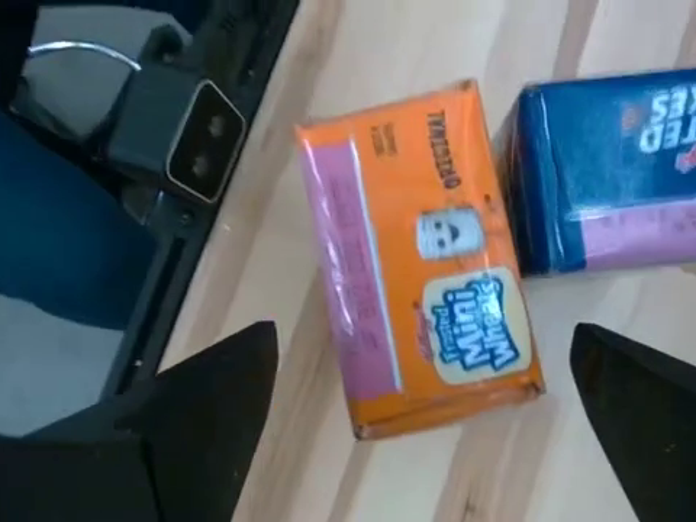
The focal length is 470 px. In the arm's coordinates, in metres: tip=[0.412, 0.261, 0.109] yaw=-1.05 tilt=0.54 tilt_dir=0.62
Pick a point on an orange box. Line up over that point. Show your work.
Orange box: at (421, 334)
Going straight down, the gripper lands at: (425, 343)
Error right in the image ≈ -0.001 m
Error up in the image ≈ 0.002 m
Image right, in the arm's axes = (cos(yaw), sin(yaw)) = (cos(-1.05), sin(-1.05)) = (0.498, -0.867)
Image up, in the arm's axes = (-sin(yaw), cos(yaw)) = (0.867, 0.498)
Move = error right × image right + error up × image up = -0.001 × (0.498, -0.867) + 0.002 × (0.867, 0.498) = (0.001, 0.002) m
New position = tip + move = (0.412, 0.261) + (0.001, 0.002) = (0.413, 0.263) m
Distance to move = √(0.001² + 0.002²) = 0.002 m
Lined up before the move (within 0.02 m)? 0.002 < 0.02, so yes
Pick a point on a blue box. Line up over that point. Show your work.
Blue box: at (682, 160)
Going straight down, the gripper lands at: (425, 343)
Error right in the image ≈ 0.054 m
Error up in the image ≈ 0.037 m
Image right, in the arm's axes = (cos(yaw), sin(yaw)) = (cos(-1.05), sin(-1.05)) = (0.498, -0.867)
Image up, in the arm's axes = (-sin(yaw), cos(yaw)) = (0.867, 0.498)
Move = error right × image right + error up × image up = 0.054 × (0.498, -0.867) + 0.037 × (0.867, 0.498) = (0.059, -0.028) m
New position = tip + move = (0.412, 0.261) + (0.059, -0.028) = (0.471, 0.233) m
Distance to move = √(0.059² + (-0.028)²) = 0.065 m
Lined up before the move (within 0.02 m)? 0.065 ≥ 0.02, so no
